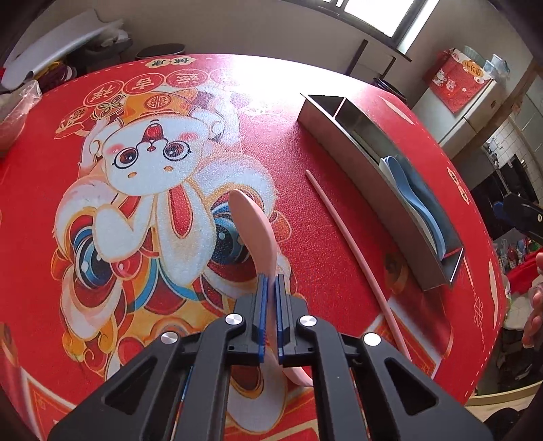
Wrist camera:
**Determine whether the pink spoon located at [255, 233] is located at a distance greater than 0.18 m from the camera. (Y/N)**
N

**How far from the pink spoon located at [255, 233] is point [277, 312], in m? Just the number.**
0.058

**What's the camera's distance to point [138, 275], in m? Just the number.**
0.122

**Report the point-to-point distance between point [264, 134] and point [152, 245]. (in m) Just the number.**
0.165

